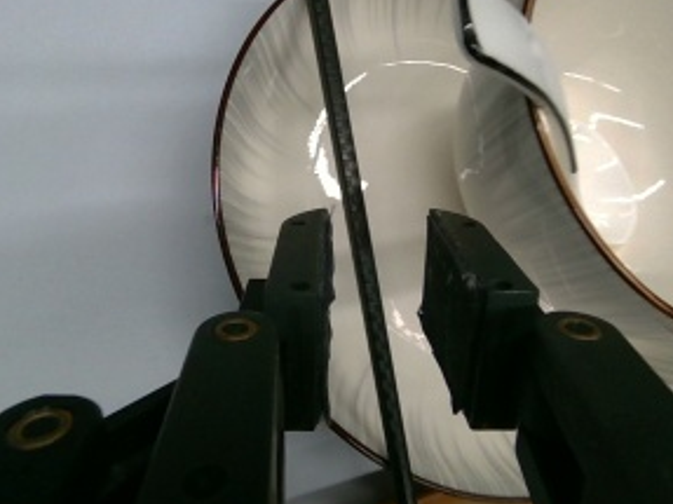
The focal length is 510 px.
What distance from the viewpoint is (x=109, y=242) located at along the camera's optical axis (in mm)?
148

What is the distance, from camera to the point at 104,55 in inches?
6.34

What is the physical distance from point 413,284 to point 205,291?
66 mm

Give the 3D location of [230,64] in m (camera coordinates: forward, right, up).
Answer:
(0.174, -0.036, 0.064)

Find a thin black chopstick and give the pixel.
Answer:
(352,184)

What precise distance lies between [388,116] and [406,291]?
6.3 cm

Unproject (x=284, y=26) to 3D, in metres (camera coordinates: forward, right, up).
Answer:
(0.153, -0.016, 0.068)

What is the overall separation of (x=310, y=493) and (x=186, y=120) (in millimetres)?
121

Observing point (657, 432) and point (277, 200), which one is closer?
point (657, 432)

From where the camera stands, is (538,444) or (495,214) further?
(495,214)

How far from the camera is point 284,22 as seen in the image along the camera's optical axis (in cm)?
15.2

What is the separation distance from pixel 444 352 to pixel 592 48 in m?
0.127

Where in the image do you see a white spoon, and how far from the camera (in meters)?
[512,52], 0.094 meters

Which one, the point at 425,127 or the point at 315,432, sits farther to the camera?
the point at 425,127

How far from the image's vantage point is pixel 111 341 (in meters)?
0.141

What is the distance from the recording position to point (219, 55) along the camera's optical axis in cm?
17.3

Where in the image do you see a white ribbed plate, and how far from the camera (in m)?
(259, 113), 0.151 m

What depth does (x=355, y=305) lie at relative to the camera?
0.160 meters

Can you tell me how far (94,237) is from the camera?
147 millimetres

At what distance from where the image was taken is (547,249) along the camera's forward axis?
12.1 centimetres
